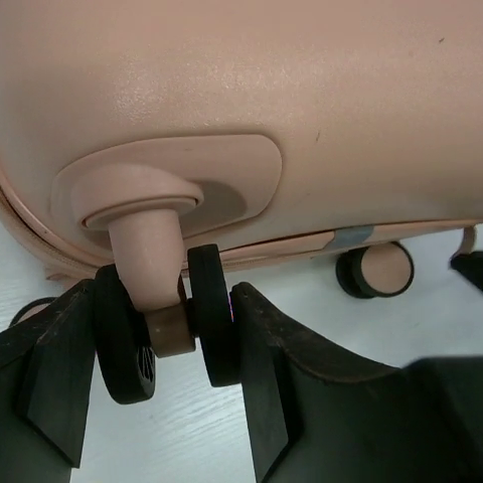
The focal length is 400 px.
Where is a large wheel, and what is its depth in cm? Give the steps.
Position in the image: (126, 356)
Edge pixels: (100, 269), (138, 401)
Size in the image = √((138 − 100)² + (401 − 269)²) = 137 px
Physical size ≈ 4.6 cm
Distance from the camera = focal length × physical size / size in the image = 400 × 4.6 / 137 = 13.4 cm
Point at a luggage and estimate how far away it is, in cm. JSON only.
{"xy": [137, 131], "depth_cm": 10.4}
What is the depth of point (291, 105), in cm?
11.5
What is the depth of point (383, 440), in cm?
4.7
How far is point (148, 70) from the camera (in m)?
0.099
